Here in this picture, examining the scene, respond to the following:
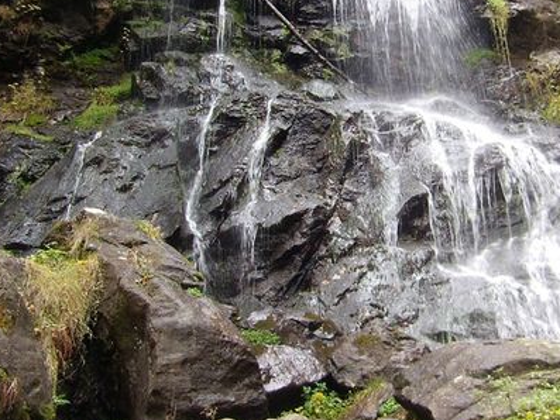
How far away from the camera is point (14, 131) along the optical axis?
12.5 metres

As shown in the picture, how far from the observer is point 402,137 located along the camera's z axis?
10.3 metres

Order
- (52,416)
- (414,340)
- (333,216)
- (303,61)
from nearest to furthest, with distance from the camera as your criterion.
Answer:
(52,416), (414,340), (333,216), (303,61)

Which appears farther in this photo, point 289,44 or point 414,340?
point 289,44

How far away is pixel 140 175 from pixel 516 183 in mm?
5899

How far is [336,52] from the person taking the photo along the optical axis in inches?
527

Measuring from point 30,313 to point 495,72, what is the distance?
11.4 m

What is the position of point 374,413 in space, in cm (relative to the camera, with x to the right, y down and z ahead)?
(87, 182, 562)

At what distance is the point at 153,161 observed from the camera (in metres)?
10.2

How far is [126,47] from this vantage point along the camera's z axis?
1397cm

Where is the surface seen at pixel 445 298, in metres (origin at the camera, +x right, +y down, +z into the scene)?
(2.13, 1.14, 7.81)

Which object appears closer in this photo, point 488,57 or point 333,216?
point 333,216

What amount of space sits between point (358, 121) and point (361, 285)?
3427 millimetres

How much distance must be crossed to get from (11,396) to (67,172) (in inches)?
243

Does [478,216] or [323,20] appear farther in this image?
[323,20]

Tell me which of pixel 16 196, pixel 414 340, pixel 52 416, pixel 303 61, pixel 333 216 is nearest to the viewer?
pixel 52 416

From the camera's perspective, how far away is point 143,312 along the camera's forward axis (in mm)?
5847

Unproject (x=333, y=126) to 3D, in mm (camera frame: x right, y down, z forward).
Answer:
(903, -1397, 10155)

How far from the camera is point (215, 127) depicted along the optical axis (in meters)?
10.3

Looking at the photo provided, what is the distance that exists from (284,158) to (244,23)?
17.3 ft

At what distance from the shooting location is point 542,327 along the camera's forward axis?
722cm

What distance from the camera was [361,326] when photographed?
300 inches

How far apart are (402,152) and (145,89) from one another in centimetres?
513
